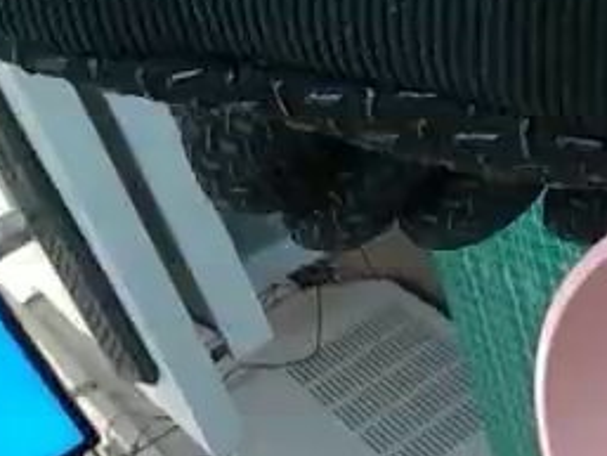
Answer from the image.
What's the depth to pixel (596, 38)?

About 0.063m.

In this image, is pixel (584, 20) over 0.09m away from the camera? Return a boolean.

false

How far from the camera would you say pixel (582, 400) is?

0.175m, roughly.

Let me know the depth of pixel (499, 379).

0.395m or so.

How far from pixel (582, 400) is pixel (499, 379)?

approx 0.225m

